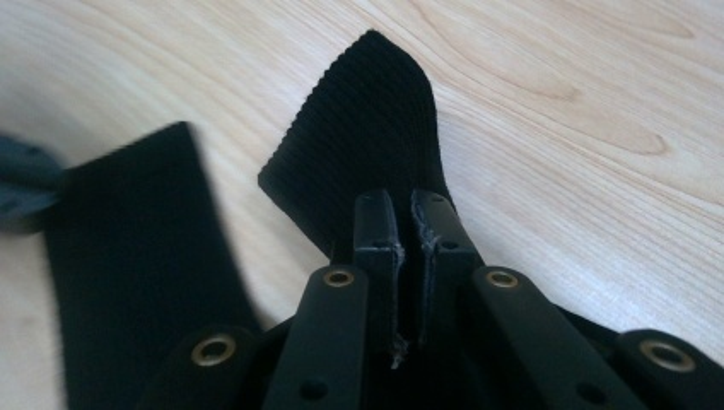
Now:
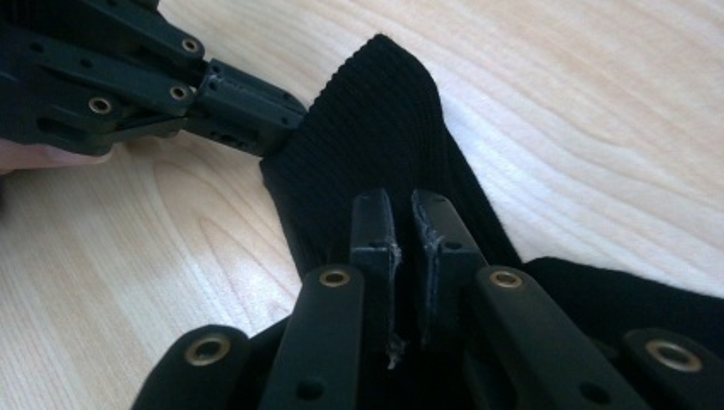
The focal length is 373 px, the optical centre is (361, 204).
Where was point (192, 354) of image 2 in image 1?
on the gripper
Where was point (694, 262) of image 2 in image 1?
hidden
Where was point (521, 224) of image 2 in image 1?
[247, 231]
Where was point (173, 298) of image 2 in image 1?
out of view
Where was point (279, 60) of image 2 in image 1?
[60, 88]
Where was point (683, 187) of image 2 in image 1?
hidden
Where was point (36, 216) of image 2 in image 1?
out of view
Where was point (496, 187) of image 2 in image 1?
[232, 200]
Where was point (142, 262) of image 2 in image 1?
out of view
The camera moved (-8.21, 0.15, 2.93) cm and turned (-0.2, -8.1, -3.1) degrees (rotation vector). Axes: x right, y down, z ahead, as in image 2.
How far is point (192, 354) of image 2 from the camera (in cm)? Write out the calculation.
Same point in image 1: it moves with the camera, so can't triangulate
Estimated depth ~ 5.6 cm
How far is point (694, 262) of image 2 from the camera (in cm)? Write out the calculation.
Same point in image 1: hidden, so can't triangulate
Estimated depth ~ 11.7 cm
